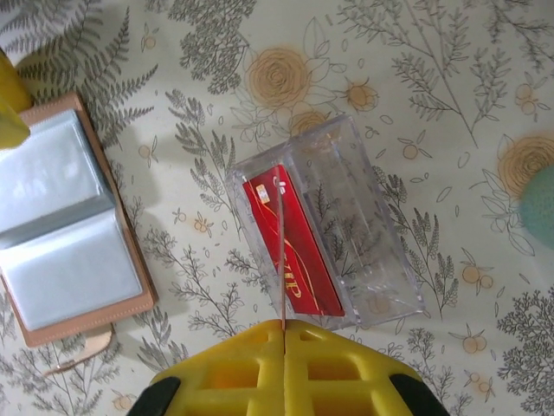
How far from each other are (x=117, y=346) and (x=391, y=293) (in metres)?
0.201

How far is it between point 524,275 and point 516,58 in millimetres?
137

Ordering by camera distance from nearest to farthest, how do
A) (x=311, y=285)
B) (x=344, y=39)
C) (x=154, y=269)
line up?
1. (x=311, y=285)
2. (x=344, y=39)
3. (x=154, y=269)

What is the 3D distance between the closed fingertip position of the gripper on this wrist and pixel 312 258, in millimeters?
92

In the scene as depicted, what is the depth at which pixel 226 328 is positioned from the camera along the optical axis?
0.780 feet

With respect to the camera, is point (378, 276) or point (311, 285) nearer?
point (311, 285)

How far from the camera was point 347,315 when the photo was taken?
0.186 meters

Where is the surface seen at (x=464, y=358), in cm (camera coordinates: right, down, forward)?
(12.4, 10.1, 22.4)

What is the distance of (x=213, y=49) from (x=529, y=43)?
0.199 metres

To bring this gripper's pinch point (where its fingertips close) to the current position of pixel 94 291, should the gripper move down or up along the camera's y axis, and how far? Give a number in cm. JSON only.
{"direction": "down", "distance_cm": 2.3}

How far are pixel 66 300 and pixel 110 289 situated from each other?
0.115ft

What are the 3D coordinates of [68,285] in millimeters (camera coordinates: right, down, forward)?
(-148, 55, 236)

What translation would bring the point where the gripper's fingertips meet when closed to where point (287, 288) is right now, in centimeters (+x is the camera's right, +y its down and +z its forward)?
(0.4, 1.4, 11.7)

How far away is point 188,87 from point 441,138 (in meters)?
0.170

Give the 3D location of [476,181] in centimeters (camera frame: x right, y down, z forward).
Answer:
(12.6, -1.7, 21.5)

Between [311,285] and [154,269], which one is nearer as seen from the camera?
[311,285]

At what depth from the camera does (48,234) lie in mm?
235

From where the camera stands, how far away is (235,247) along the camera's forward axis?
233mm

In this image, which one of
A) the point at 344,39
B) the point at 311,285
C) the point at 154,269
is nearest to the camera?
the point at 311,285

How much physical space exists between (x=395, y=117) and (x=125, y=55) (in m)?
0.187

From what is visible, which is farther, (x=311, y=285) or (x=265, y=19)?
(x=265, y=19)

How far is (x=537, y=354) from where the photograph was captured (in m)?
0.220

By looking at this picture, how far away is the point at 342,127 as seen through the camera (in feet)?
0.720

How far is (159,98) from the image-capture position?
0.230 meters

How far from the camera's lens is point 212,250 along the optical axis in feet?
0.769

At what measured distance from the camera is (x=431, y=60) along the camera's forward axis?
0.212m

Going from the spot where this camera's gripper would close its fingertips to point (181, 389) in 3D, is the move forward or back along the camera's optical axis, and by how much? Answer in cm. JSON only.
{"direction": "back", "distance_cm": 3.4}
